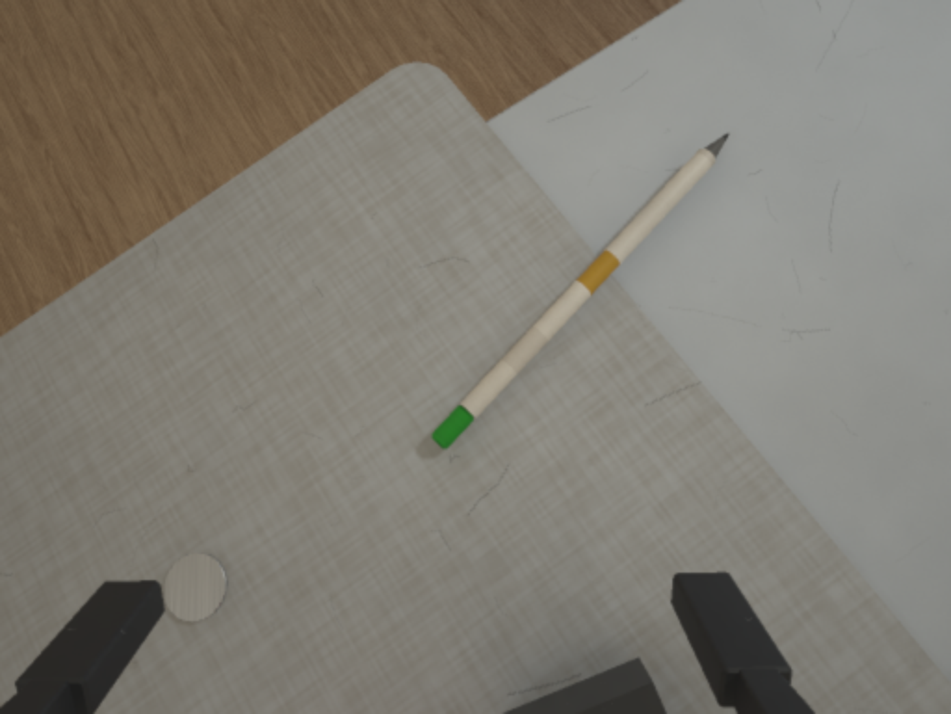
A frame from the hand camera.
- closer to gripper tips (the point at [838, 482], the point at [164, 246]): The point at [838, 482].
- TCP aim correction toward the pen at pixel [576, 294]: 1.8 inches right and 1.3 inches up.
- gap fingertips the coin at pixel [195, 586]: 5.1 inches.
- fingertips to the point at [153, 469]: 5.9 inches.
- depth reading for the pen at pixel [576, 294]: 8.3 inches.
